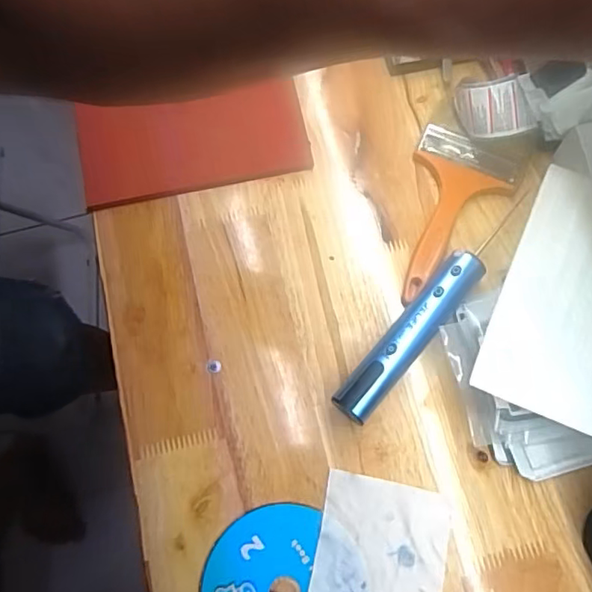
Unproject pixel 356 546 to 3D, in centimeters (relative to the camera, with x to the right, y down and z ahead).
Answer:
(4.3, 17.8, 39.3)

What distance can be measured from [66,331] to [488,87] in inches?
22.56

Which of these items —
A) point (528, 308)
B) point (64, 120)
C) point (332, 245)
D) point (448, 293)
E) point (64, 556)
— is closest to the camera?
point (528, 308)

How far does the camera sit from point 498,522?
0.397 m

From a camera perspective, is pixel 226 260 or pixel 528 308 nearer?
pixel 528 308

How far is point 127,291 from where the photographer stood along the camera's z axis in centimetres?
44.7

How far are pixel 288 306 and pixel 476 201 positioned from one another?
0.591 feet

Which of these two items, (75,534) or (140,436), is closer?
(140,436)

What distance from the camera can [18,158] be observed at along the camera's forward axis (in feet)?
4.007

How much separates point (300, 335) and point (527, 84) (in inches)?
11.51

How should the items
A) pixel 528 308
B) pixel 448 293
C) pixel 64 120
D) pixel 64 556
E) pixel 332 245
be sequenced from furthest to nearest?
pixel 64 120, pixel 64 556, pixel 332 245, pixel 448 293, pixel 528 308

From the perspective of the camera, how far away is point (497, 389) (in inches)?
13.71

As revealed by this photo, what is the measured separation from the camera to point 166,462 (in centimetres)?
41.1

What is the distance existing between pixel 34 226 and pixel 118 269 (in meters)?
0.823

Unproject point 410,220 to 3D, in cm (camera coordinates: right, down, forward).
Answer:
(9.6, -6.3, 46.1)

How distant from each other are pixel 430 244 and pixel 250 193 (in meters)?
0.156

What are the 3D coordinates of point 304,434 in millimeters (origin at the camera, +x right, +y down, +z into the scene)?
(6, 104, 417)

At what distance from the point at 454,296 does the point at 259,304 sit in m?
0.151

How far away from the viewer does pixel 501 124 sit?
1.457ft

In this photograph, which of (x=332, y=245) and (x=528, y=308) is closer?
(x=528, y=308)

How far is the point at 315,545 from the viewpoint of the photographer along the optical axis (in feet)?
1.290

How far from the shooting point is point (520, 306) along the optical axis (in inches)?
14.45

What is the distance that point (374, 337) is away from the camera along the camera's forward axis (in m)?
0.437
